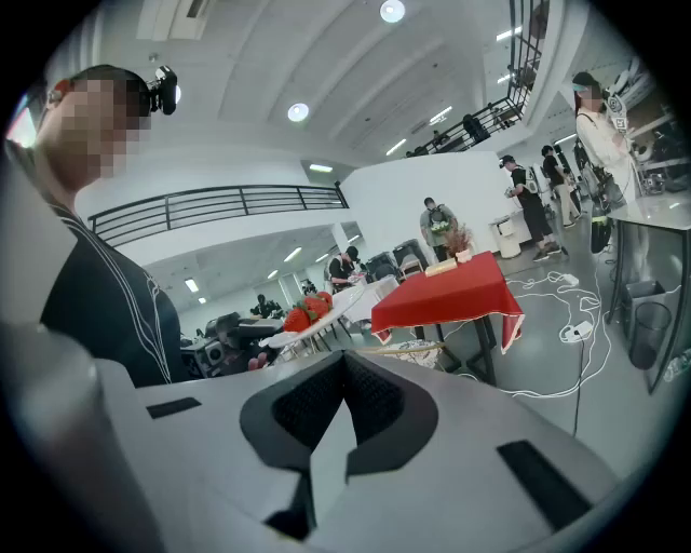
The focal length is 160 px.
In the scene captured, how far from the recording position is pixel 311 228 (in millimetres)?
3866

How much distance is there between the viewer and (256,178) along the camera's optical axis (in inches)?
128.04

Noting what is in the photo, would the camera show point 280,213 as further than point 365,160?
No

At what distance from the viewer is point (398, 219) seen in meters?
3.86

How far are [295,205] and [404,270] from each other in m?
2.95

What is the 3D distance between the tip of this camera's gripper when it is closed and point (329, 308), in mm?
143

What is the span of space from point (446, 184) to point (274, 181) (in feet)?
13.13

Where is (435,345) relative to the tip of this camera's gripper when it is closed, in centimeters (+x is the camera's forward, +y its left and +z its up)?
(61.4, -45.8, -30.6)

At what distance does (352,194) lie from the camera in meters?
4.54

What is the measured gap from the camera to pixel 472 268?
0.78m

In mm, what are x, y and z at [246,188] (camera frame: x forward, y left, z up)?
(3010, 2170, 1868)

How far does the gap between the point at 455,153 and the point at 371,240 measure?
293.9cm

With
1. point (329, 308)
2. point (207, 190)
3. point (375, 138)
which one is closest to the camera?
point (329, 308)

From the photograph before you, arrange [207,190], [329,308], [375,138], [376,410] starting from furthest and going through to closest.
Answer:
[375,138] → [207,190] → [329,308] → [376,410]

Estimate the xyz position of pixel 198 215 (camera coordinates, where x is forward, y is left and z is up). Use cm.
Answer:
(230.6, 273.2, 107.8)

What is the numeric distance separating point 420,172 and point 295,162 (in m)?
3.42

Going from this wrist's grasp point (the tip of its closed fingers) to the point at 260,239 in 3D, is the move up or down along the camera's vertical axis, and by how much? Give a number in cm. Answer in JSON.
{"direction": "up", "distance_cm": 78.3}

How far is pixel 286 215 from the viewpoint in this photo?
11.195 feet

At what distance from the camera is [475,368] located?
85.0 cm

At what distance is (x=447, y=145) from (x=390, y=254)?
3808 millimetres

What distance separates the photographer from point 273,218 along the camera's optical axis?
320.2 cm

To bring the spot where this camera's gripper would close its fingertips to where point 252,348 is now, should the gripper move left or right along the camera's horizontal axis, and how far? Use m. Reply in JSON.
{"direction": "left", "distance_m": 0.163}

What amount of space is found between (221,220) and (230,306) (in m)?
3.32

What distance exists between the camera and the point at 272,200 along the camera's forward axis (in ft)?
11.12

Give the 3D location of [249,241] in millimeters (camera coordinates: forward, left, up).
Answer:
(3024, 1962, 662)

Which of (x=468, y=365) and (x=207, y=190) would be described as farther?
(x=207, y=190)
